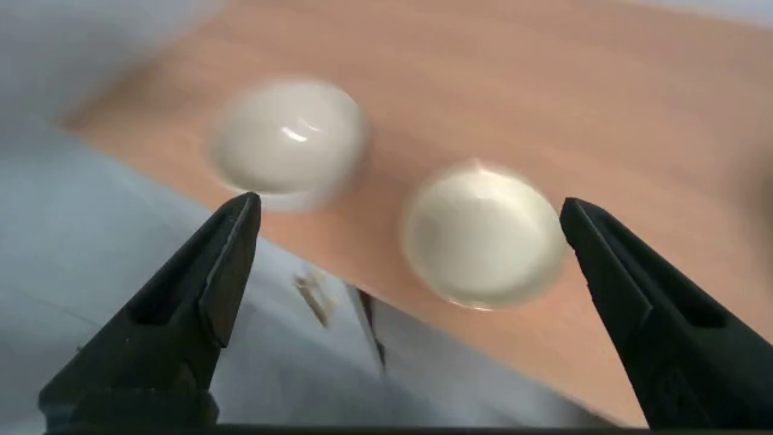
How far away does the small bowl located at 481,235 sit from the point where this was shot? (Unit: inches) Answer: 14.9 in
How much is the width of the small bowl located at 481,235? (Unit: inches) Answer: 5.8 in
